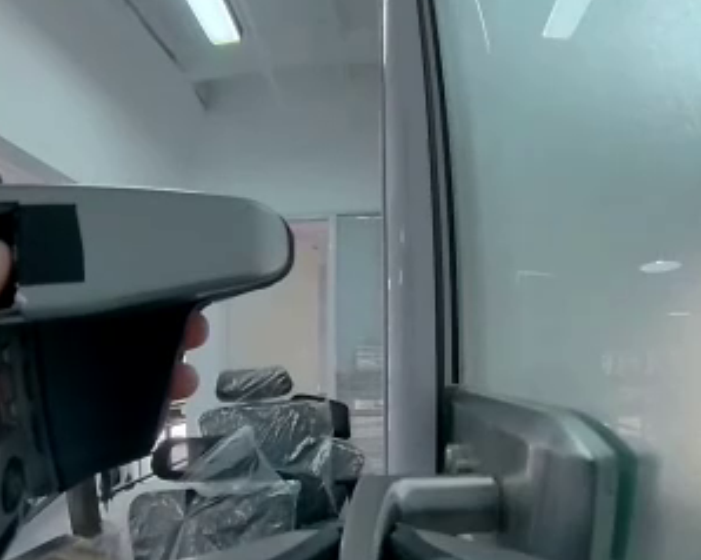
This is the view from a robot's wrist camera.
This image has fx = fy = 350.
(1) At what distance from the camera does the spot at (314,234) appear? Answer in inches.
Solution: Roughly 131.1 in
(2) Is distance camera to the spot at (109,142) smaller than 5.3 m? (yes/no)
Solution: Yes
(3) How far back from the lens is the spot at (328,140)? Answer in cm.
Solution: Roughly 339.1 cm
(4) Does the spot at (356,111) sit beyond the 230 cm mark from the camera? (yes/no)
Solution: Yes
